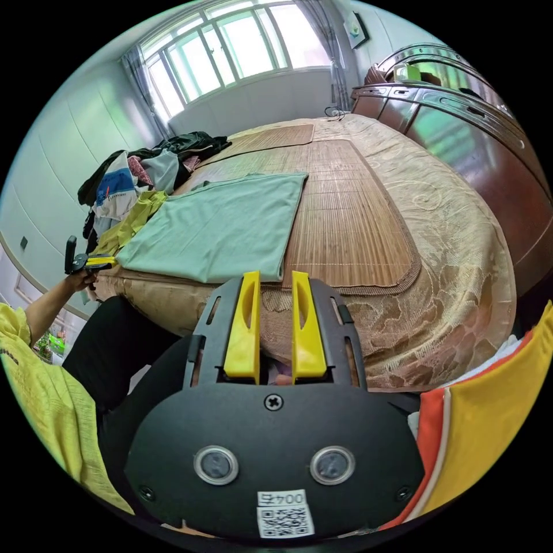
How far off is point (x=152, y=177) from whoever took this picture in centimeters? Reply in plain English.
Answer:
64.8 cm, roughly.
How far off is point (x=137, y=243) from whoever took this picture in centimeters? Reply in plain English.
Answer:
45.2 cm, roughly.
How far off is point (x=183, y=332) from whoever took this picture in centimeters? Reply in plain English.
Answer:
34.8 cm, roughly.
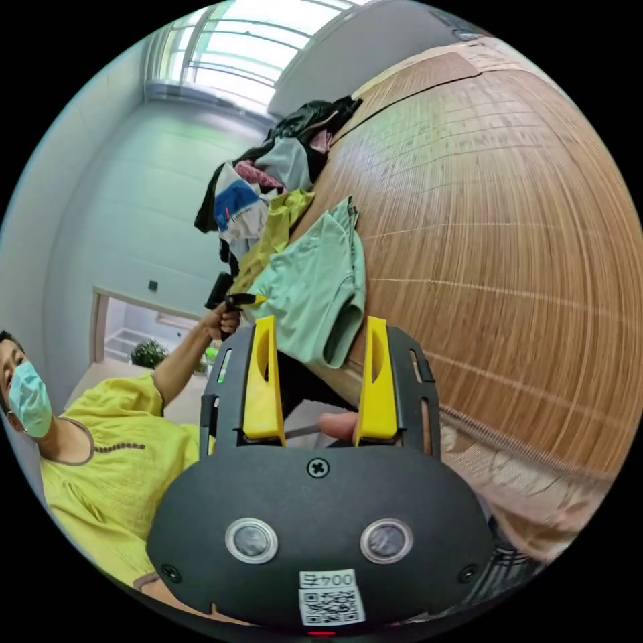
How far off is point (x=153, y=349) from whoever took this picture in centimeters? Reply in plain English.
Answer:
253.5 cm, roughly.
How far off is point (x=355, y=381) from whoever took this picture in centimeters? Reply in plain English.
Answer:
22.7 cm, roughly.
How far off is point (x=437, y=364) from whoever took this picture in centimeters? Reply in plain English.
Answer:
15.2 cm, roughly.
